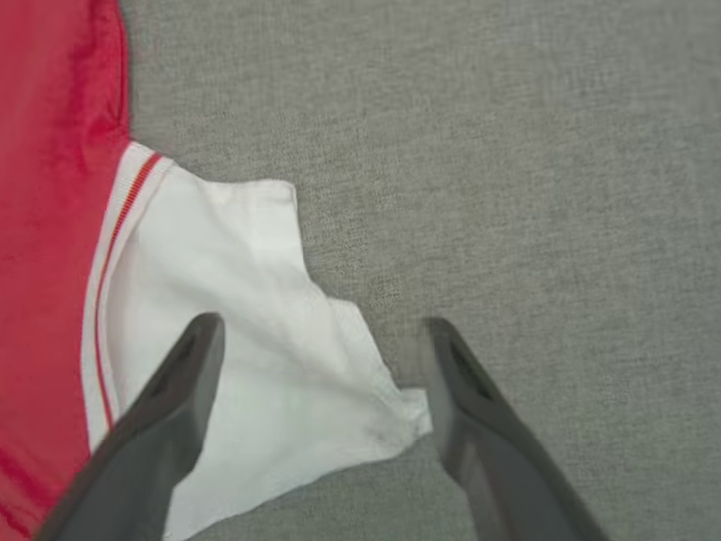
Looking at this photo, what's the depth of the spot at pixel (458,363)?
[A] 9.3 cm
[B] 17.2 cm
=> A
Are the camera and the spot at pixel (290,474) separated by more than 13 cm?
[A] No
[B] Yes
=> B
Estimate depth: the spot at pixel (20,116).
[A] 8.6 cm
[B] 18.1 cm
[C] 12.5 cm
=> B
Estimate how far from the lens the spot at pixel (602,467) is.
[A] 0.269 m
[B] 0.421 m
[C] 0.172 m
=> C
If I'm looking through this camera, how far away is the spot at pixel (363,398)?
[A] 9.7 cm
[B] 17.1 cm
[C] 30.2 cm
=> B
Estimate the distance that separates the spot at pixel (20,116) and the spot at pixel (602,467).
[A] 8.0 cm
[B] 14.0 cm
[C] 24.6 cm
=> C
